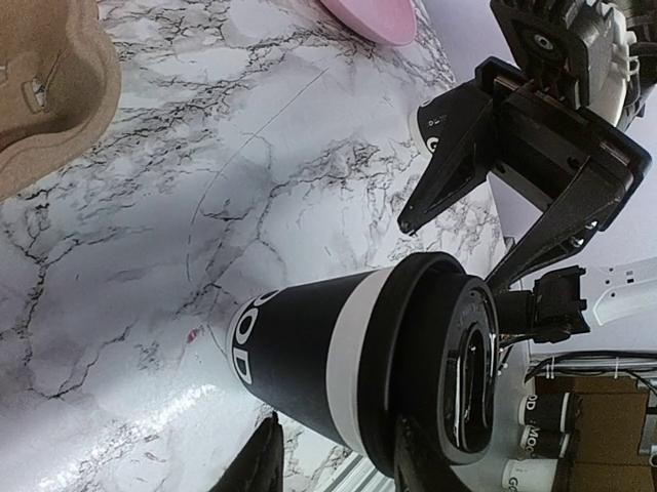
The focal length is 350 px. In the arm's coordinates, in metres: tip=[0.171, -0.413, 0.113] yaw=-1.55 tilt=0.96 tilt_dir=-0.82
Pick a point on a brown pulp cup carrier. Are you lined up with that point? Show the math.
Brown pulp cup carrier: at (60, 72)
Spot straight below the gripper: (338, 432)
Error right in the image: about -0.089 m
Error up in the image: about 0.137 m
Image right, in the arm's axes = (cos(yaw), sin(yaw)) = (cos(-1.55), sin(-1.55)) = (0.021, -1.000)
Image up, in the arm's axes = (-sin(yaw), cos(yaw)) = (1.000, 0.021)
Move = error right * image right + error up * image up = -0.089 * (0.021, -1.000) + 0.137 * (1.000, 0.021) = (0.135, 0.092) m
Target = tip + move = (0.171, -0.413) + (0.135, 0.092) = (0.306, -0.321) m
Length of the move = sqrt(0.135^2 + 0.092^2) = 0.163 m
Lined up (within 0.02 m)? 0.163 >= 0.02, so no
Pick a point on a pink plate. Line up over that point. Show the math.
Pink plate: at (386, 21)
Spot straight below the gripper: (338, 432)
Error right in the image: about 0.190 m
Error up in the image: about 0.360 m
Image right, in the arm's axes = (cos(yaw), sin(yaw)) = (cos(-1.55), sin(-1.55)) = (0.021, -1.000)
Image up, in the arm's axes = (-sin(yaw), cos(yaw)) = (1.000, 0.021)
Move = error right * image right + error up * image up = 0.190 * (0.021, -1.000) + 0.360 * (1.000, 0.021) = (0.364, -0.182) m
Target = tip + move = (0.171, -0.413) + (0.364, -0.182) = (0.535, -0.595) m
Length of the move = sqrt(0.364^2 + (-0.182)^2) = 0.407 m
Lined up before the move (within 0.02 m)? 0.407 >= 0.02, so no
